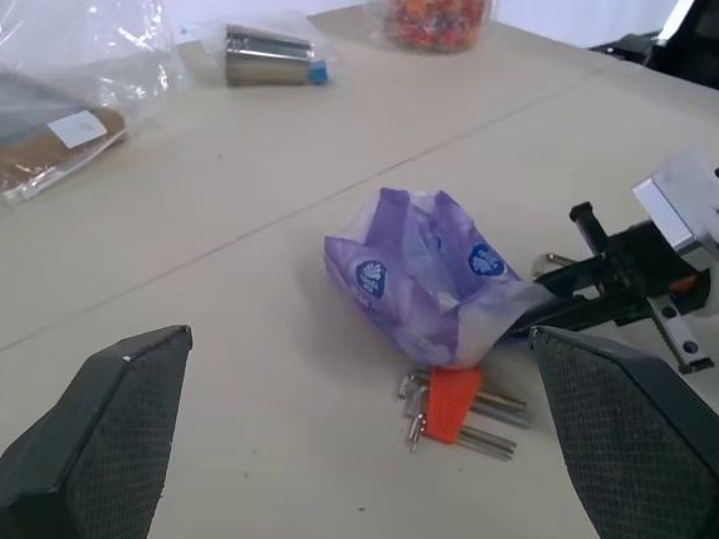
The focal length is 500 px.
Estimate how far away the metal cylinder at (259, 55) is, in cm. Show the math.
True size: about 9.4 cm
Edge pixels: (226, 55), (313, 55)
Size in pixels = 313 - 226 = 87 px
Distance = focal length * true size / size in pixels = 500 * 9.4 / 87 = 54.0 cm
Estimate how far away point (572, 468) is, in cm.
8.8
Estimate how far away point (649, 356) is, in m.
0.076
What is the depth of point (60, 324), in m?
0.297
